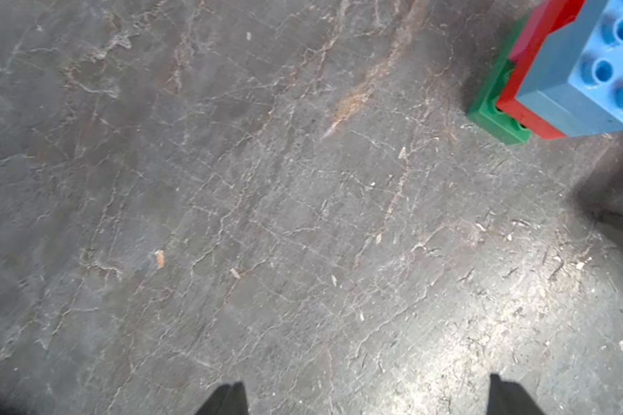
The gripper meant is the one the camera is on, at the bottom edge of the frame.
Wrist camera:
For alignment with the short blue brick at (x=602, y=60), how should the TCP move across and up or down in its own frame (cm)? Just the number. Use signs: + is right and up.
[8.5, 5.6]

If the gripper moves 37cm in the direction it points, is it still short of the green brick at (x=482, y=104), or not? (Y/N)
N

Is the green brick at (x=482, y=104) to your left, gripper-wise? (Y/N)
N

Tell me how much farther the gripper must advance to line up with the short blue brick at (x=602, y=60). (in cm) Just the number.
8.7

